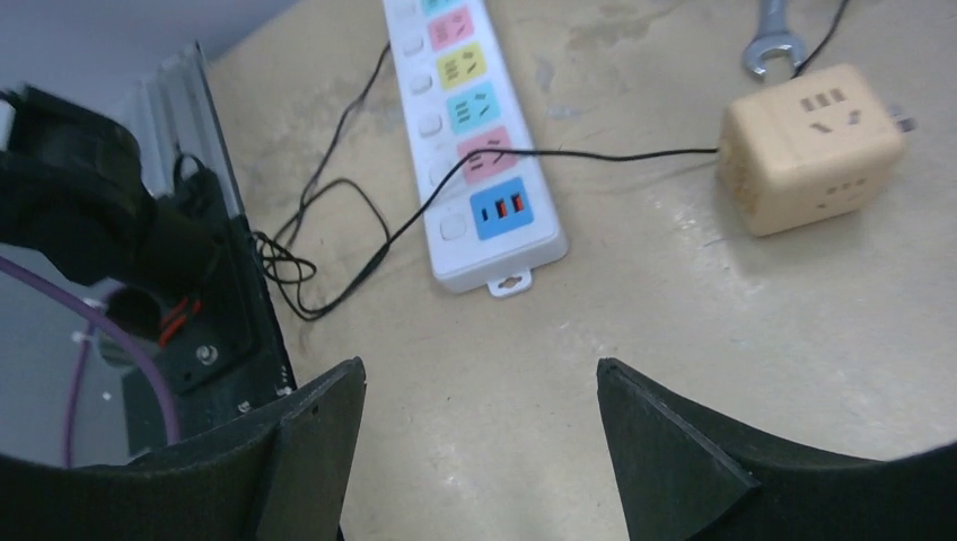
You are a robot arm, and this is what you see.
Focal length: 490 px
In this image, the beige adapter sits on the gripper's right.
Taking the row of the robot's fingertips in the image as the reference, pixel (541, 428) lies below it.
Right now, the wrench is 29.4 cm from the gripper tips.
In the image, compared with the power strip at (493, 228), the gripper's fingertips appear lower.
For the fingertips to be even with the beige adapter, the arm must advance 11.0 cm.
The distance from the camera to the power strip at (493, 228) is 28.4 cm.
